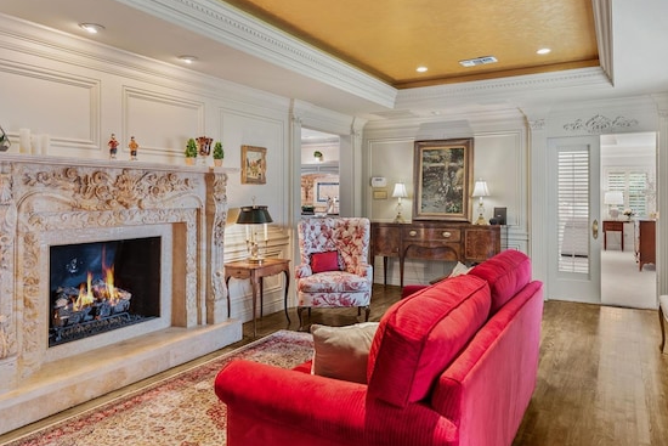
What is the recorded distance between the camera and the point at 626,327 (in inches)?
190

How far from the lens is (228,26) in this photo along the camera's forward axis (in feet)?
11.3

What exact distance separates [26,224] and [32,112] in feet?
2.56

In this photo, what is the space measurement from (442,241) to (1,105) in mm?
4870

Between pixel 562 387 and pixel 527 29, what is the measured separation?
9.37 feet

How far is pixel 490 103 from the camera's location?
18.9 feet

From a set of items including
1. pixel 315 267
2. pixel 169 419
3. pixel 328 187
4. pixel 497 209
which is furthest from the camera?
pixel 328 187

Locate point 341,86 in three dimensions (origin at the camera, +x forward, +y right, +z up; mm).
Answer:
(4930, 83, 1428)

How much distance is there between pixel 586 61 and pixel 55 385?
215 inches

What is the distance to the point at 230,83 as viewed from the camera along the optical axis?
4.63 metres

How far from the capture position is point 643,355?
3953mm

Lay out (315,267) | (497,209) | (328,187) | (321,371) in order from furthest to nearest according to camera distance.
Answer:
(328,187), (497,209), (315,267), (321,371)

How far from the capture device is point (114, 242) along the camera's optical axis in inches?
148

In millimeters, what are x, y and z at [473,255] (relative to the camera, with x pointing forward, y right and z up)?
(6017, 1762, -413)

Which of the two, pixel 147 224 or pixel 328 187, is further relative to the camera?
pixel 328 187

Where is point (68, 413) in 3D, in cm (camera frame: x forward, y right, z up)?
(290, -162, -116)

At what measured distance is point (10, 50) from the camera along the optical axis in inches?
118

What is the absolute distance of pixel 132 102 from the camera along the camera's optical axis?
3796 mm

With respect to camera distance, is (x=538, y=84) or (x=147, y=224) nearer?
(x=147, y=224)

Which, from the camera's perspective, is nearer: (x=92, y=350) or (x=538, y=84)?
(x=92, y=350)

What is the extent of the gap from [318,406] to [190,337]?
252cm

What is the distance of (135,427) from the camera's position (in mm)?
2705

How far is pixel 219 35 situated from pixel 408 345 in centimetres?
283
